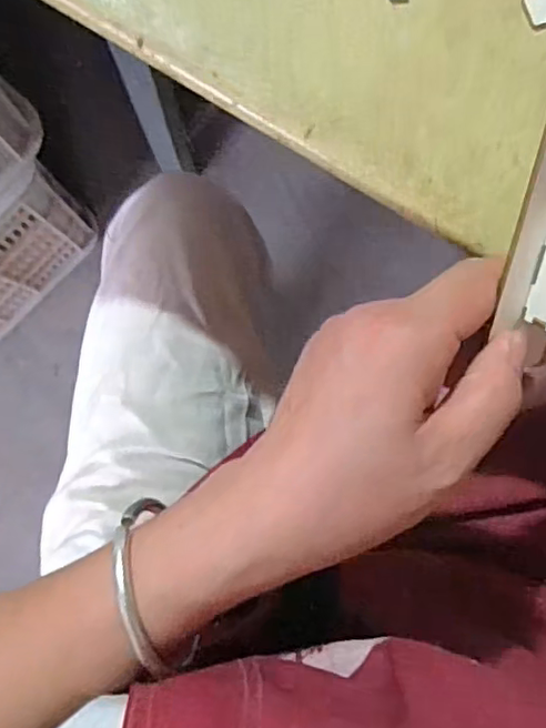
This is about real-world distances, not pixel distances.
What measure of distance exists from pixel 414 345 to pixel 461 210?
0.105m

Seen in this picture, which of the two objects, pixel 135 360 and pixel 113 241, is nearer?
pixel 135 360

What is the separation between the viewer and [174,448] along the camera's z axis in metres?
0.461

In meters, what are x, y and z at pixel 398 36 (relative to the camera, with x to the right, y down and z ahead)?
(0.059, -0.155, 0.300)

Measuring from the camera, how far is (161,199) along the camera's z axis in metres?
0.547

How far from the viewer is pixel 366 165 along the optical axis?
29.7 cm

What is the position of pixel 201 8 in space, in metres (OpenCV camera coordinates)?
(-0.033, -0.164, 0.298)

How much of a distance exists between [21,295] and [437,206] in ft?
2.672

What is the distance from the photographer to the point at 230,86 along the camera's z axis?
0.298 m

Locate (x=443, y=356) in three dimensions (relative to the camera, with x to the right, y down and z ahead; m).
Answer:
(0.059, -0.003, 0.227)

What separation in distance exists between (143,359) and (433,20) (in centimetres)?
30.4

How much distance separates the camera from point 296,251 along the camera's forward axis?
1.053m

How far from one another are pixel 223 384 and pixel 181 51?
26.0 centimetres

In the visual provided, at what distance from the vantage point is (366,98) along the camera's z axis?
294 mm

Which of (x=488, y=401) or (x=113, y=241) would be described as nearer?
(x=488, y=401)

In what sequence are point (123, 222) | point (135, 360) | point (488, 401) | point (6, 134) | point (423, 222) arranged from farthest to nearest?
1. point (6, 134)
2. point (123, 222)
3. point (135, 360)
4. point (423, 222)
5. point (488, 401)

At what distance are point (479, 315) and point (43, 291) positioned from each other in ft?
2.951

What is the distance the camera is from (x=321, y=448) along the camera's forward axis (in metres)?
0.227

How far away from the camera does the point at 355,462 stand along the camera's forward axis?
0.225 m

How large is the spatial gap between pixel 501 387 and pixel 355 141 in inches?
5.22

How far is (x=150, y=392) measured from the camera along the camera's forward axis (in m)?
0.485

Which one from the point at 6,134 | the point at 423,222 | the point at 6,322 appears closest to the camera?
the point at 423,222

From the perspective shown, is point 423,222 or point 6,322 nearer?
point 423,222
